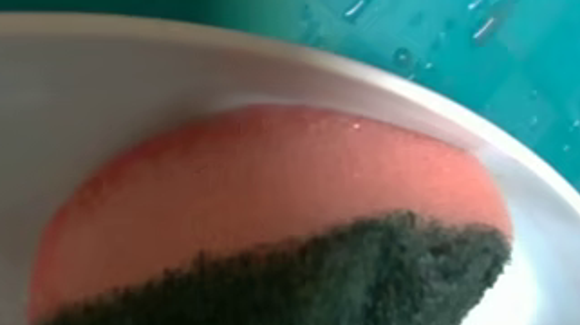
Pixel 468,255 appears at a camera distance of 8 centimetres.
Given pixel 391,307 and pixel 566,156, the farther one from the lens is pixel 566,156.
The direct distance between pixel 349,58 and pixel 468,255 works out to 3 centimetres.
